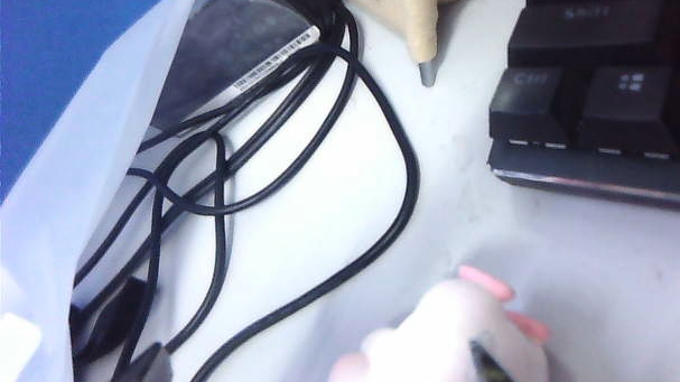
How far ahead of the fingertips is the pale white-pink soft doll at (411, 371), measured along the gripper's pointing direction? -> 10 mm along the approach axis.
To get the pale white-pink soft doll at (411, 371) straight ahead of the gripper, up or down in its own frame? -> In gripper coordinates, pointing straight at the pale white-pink soft doll at (411, 371) requires the gripper to move down.
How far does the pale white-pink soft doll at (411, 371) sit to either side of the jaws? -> Roughly 19 mm to the right for the pale white-pink soft doll at (411, 371).
